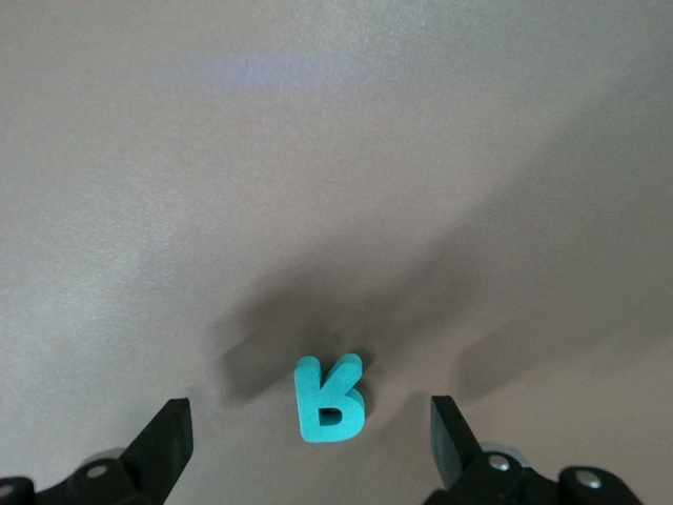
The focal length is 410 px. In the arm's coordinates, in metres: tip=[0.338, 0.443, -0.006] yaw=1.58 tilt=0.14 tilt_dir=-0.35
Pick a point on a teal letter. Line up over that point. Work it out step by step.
Teal letter: at (330, 405)
Going straight down, the gripper lands at: (312, 402)
Gap right in the image ≈ 0.008 m
Gap up in the image ≈ 0.007 m
Image right, in the arm's axes = (cos(yaw), sin(yaw)) = (cos(1.58), sin(1.58)) = (-0.009, 1.000)
Image up, in the arm's axes = (-sin(yaw), cos(yaw)) = (-1.000, -0.009)
Move = gap right * image right + gap up * image up = 0.008 * (-0.009, 1.000) + 0.007 * (-1.000, -0.009) = (-0.007, 0.008) m
Target = tip + move = (0.338, 0.443) + (-0.007, 0.008) = (0.331, 0.451) m
Length of the move = sqrt((-0.007)^2 + 0.008^2) = 0.011 m
Lined up before moving (within 0.02 m)? 0.011 < 0.02, so yes
